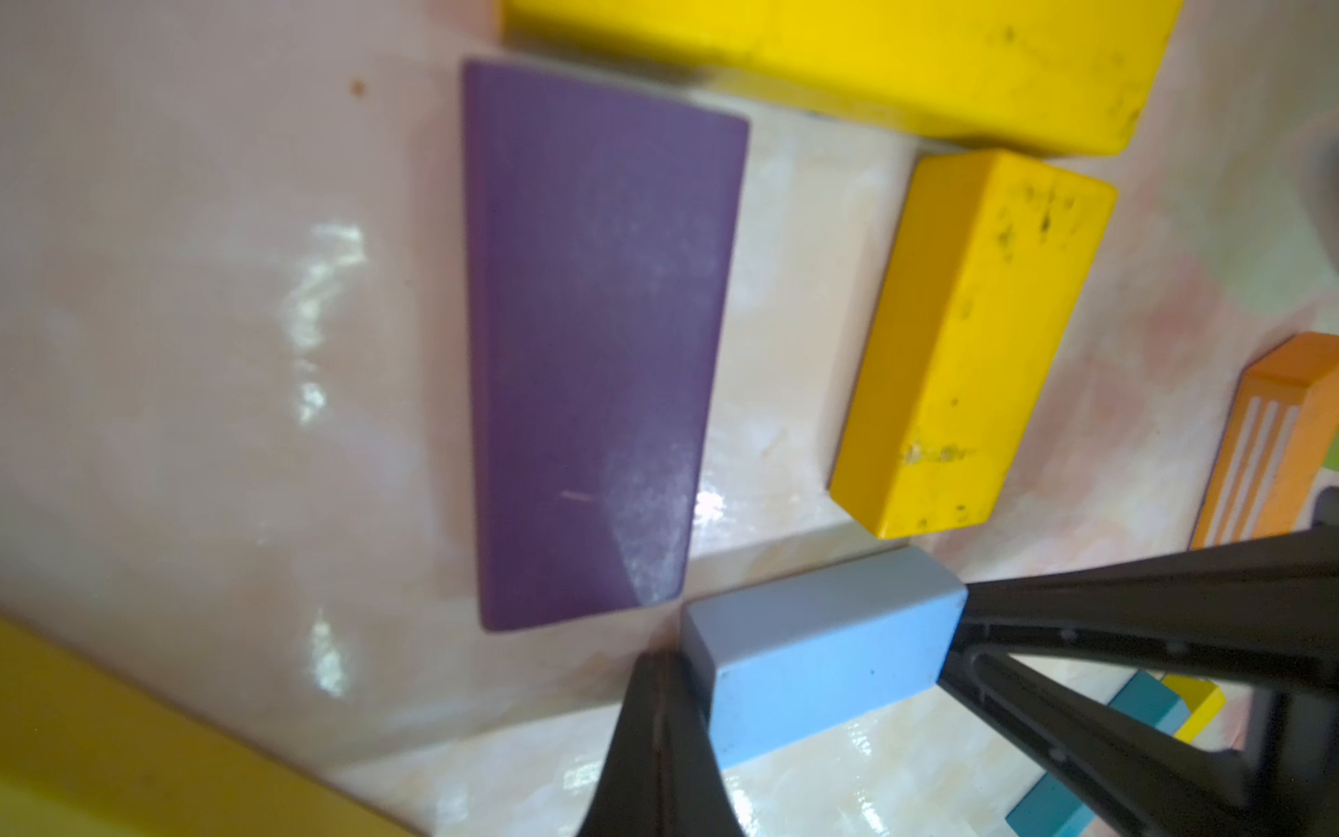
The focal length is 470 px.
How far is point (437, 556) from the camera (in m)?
0.070
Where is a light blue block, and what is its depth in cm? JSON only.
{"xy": [806, 649], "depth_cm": 8.4}
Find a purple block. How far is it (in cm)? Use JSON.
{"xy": [602, 172], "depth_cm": 4.6}
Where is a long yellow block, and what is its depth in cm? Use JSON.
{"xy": [1001, 228], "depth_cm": 6.7}
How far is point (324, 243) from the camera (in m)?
0.052
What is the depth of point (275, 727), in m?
0.070
